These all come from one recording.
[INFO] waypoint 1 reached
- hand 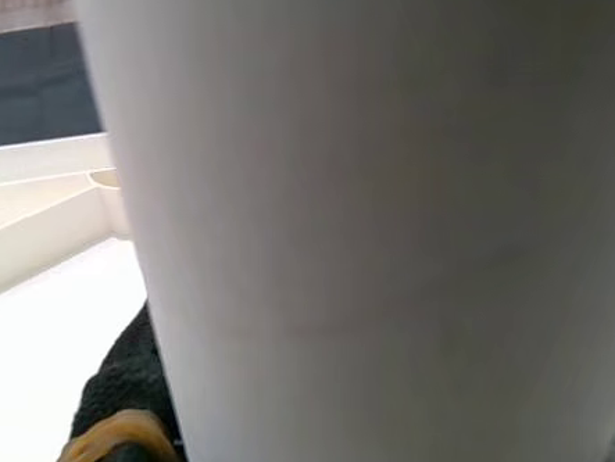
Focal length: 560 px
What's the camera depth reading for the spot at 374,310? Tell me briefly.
The depth is 1.9 in.
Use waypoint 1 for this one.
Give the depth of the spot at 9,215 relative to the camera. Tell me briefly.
That's 12.5 in.
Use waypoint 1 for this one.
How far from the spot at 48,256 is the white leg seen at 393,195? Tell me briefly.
I'd say 11.4 in.
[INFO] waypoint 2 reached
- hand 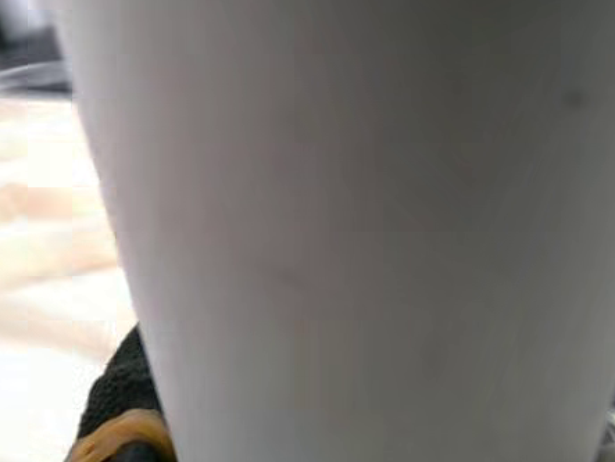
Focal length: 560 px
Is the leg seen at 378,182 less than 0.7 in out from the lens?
No.
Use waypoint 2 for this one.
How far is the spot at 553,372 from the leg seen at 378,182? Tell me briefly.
It comes to 1.2 in.
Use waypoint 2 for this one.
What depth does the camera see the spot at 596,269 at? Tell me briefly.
2.1 in, roughly.
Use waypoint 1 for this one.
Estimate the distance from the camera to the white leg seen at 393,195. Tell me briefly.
Roughly 1.7 in from the viewpoint.
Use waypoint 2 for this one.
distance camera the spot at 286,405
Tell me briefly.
Looks like 2.3 in.
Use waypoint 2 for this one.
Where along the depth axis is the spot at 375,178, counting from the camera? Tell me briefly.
1.8 in or so.
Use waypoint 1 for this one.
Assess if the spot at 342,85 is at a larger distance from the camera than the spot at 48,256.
No.
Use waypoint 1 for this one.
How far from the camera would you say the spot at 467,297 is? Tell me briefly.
Roughly 1.9 in.
